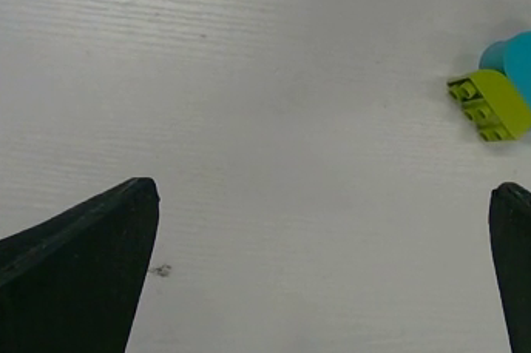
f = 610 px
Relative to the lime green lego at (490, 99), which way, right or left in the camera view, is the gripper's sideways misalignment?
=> left
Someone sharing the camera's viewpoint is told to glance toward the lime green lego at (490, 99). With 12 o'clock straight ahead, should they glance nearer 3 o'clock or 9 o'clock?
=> 3 o'clock
